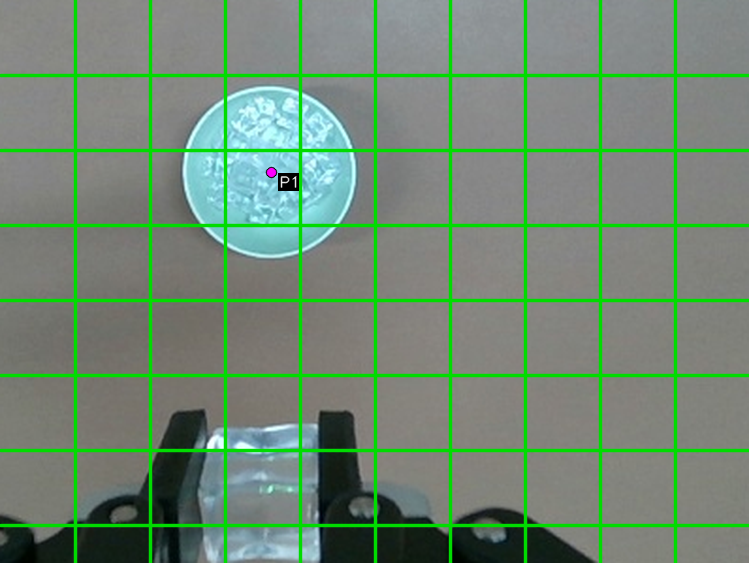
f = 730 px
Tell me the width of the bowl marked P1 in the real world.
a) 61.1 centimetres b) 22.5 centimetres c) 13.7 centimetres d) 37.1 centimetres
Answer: c) 13.7 centimetres
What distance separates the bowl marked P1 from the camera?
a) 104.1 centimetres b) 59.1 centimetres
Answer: b) 59.1 centimetres
